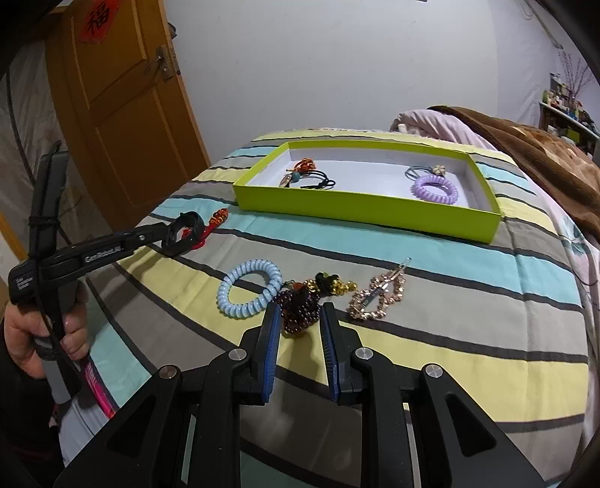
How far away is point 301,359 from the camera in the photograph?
0.428 feet

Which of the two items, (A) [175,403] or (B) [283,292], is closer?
(A) [175,403]

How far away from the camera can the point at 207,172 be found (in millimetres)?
395

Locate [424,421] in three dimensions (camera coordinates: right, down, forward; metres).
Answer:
(0.040, 0.053, 0.050)

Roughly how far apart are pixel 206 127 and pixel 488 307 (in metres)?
1.473

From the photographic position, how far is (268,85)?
39.75 inches

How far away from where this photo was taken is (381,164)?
29.3cm

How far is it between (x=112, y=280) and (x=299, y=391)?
261mm

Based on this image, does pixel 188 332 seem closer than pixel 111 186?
Yes

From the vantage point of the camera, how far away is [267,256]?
202 mm

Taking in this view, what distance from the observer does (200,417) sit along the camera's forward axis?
0.047 meters

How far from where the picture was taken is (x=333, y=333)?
90mm

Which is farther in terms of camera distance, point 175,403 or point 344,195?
point 344,195

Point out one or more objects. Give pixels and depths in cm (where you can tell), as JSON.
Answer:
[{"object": "dark beaded bracelet", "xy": [300, 306]}, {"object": "light blue coil tie", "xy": [250, 286]}, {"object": "purple coil tie", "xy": [435, 188]}, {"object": "brown blanket", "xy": [535, 149]}, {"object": "lime green tray", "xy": [359, 206], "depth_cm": 19.6}, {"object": "gold hair clip", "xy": [379, 298], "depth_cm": 15.1}]

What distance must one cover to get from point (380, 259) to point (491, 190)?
0.466 feet

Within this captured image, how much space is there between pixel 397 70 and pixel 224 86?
983mm

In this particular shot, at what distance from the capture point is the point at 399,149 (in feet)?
0.899

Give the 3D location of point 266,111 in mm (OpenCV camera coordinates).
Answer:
(-176, -790, 1117)
